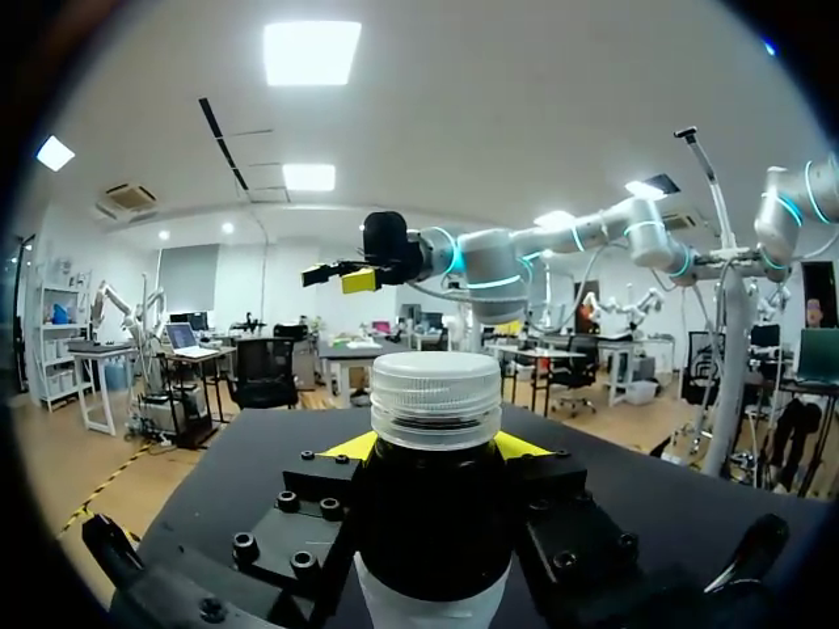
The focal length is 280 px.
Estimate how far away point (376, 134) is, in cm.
190.4
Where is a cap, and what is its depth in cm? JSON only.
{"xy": [435, 400], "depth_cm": 8.1}
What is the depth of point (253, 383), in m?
1.813
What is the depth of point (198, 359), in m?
1.401
